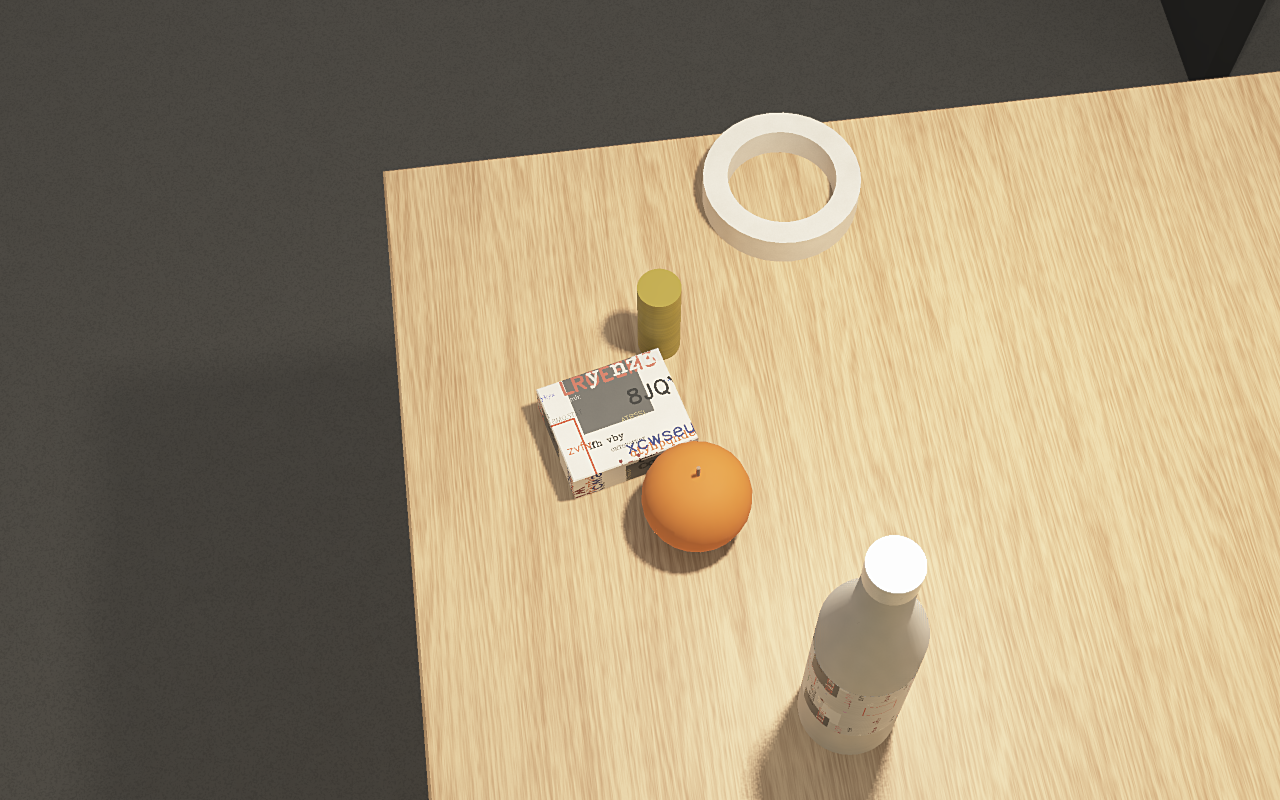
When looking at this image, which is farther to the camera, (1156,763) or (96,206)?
(96,206)

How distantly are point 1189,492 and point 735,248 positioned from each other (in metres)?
0.343

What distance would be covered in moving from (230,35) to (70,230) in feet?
1.195

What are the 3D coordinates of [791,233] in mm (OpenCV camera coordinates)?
(104, -114, 1140)

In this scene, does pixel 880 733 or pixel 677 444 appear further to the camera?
pixel 677 444

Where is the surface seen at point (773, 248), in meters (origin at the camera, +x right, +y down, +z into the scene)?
(0.092, -0.104, 1.144)

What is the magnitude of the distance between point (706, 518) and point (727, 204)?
0.825ft

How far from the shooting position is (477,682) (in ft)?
3.348

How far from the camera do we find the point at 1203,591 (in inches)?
41.11

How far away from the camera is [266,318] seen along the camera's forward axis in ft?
6.906

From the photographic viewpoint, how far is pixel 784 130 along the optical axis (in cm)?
118.0

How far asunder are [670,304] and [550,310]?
0.114m

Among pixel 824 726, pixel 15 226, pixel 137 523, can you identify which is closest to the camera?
pixel 824 726

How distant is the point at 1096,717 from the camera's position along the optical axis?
100.8 centimetres

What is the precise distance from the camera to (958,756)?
997mm

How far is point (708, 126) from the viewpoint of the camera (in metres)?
2.238

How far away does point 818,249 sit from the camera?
115.5 cm
